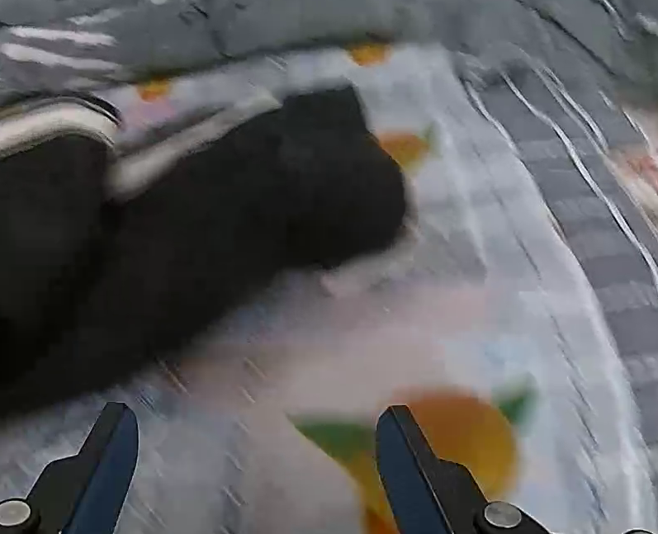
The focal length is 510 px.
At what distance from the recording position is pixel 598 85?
42.9 centimetres

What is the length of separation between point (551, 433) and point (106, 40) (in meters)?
0.564

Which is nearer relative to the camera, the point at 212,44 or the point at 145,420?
the point at 145,420

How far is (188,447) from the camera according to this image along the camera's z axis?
171 mm

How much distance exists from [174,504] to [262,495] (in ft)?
0.103

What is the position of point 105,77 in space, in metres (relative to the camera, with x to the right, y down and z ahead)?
(-0.255, -0.226, 0.528)

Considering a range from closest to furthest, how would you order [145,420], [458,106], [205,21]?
[145,420] → [458,106] → [205,21]

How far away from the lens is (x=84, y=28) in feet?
1.641

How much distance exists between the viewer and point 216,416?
0.179 meters

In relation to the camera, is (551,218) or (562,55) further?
(562,55)

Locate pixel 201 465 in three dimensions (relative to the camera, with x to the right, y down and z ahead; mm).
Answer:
(-43, 69, 165)

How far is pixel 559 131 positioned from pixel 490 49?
0.165 meters

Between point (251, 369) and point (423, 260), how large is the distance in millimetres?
97

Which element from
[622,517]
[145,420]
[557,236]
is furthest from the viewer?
[557,236]

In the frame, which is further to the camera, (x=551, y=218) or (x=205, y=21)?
(x=205, y=21)

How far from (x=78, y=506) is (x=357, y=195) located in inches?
7.06

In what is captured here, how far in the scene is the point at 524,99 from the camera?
0.412 m

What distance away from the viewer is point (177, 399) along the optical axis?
0.186 meters

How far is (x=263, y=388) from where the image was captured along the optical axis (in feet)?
0.612

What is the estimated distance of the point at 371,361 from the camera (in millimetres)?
191

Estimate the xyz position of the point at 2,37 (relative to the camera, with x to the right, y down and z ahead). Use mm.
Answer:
(-417, -312, 522)

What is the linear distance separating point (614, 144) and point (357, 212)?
0.229 m

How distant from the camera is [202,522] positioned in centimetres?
15.1
